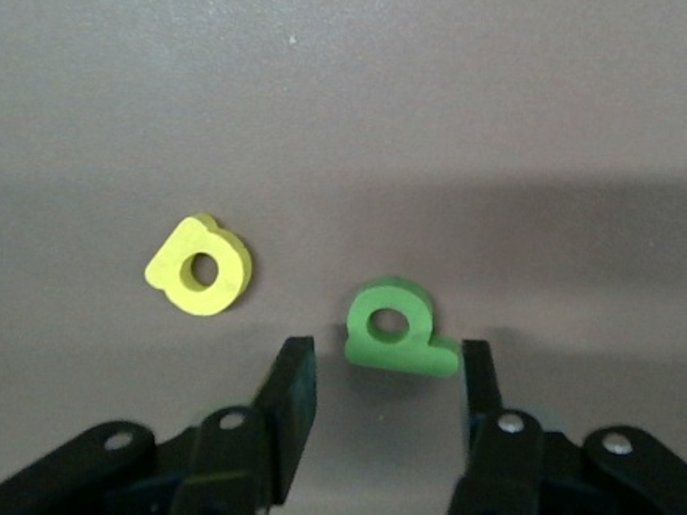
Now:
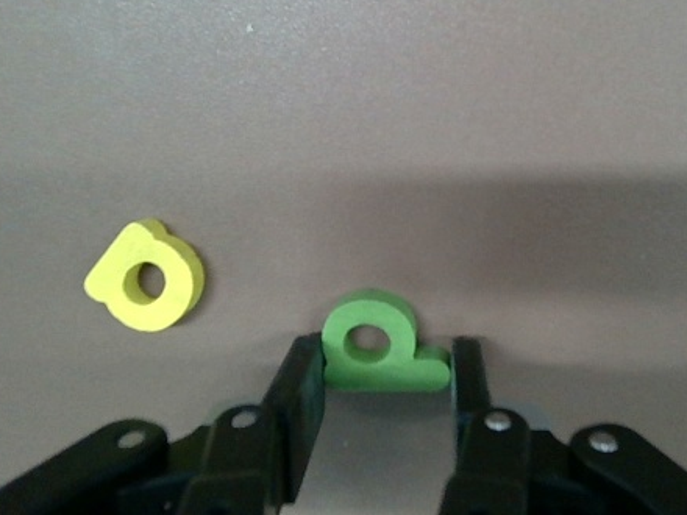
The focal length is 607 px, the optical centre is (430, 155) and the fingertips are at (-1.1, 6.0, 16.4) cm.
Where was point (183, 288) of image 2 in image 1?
[234, 276]
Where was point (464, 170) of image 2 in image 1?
[487, 168]
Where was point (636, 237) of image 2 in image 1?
[645, 227]
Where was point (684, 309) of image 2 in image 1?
out of view
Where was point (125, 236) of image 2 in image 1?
[182, 229]
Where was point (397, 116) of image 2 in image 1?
[426, 118]
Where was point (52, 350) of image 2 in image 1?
[113, 333]
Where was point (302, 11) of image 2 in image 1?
[339, 24]
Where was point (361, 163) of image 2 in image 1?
[394, 161]
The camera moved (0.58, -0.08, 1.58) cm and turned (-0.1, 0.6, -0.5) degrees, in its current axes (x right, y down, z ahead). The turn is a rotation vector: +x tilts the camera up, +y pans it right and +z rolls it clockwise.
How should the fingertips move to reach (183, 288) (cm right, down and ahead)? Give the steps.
In image 1: (234, 276)
Lens distortion: small
Without the rotation = (234, 276) rotated by (0.1, -0.6, 0.5) degrees = (226, 274)
Shift in x = 226 − 183 = 43 px
Pixels from centre = 226 − 430 = -204 px
Depth = (focal length × move right − pixels from centre × move ahead) ÷ shift = (607 × 0.58 − (-204) × 1.58) ÷ 43 = (352.06 − (-322.32)) ÷ 43 = 674.38 ÷ 43 = 15.7 cm
Right of the camera = (x − centre x) × depth ÷ focal length = (183 − 430) × 15.7 ÷ 607 = -6.4 cm
Down from the camera = (y − centre y) × depth ÷ focal length = (288 − 155) × 15.7 ÷ 607 = 3.4 cm
From the fingertips = (right, down, depth) − fingertips = (-6.4, 3.4, 15.7) − (-1.1, 6.0, 16.4) = (-5.3, -2.6, -0.7) cm
Between the fingers? no
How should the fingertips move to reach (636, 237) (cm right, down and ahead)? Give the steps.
In image 1: (645, 227)
Lens distortion: small
Without the rotation = (645, 227) rotated by (0.1, -0.6, 0.5) degrees = (637, 228)
Shift in y = 228 − 237 = -9 px, too small to triangulate
Depth by eye ≈ 15.5 cm
Right of the camera = (x − centre x) × depth ÷ focal length = (636 − 430) × 15.5 ÷ 607 = 5.3 cm
Down from the camera = (y − centre y) × depth ÷ focal length = (237 − 155) × 15.5 ÷ 607 = 2.1 cm
From the fingertips = (right, down, depth) − fingertips = (5.3, 2.1, 15.5) − (-1.1, 6.0, 16.4) = (6.4, -3.9, -0.9) cm
Between the fingers? no
